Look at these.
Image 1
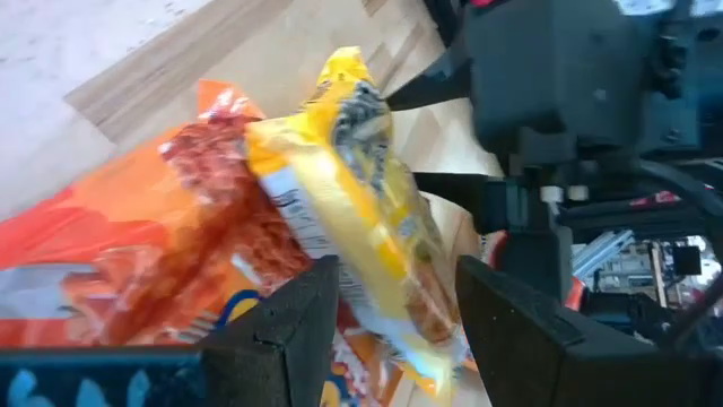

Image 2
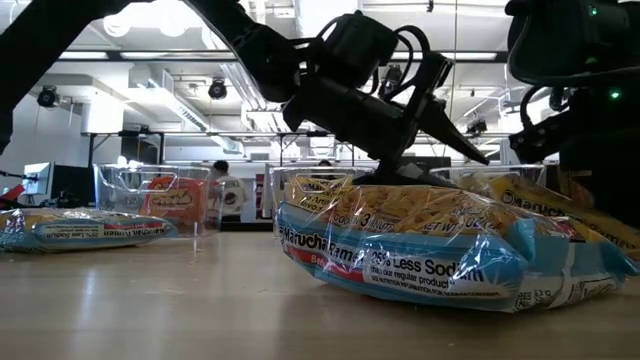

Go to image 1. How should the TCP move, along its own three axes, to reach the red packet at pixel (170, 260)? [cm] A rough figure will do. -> left: 7 centimetres, up: 1 centimetre, back: 0 centimetres
